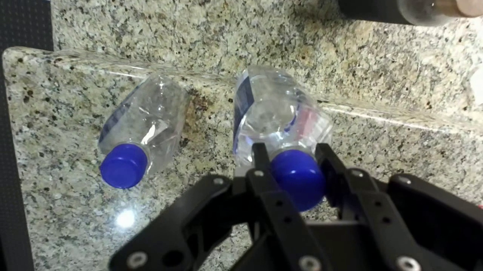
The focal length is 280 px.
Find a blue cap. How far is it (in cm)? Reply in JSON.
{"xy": [125, 163], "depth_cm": 20.2}
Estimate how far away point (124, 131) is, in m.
0.225
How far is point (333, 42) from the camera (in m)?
0.467
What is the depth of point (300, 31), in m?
0.455
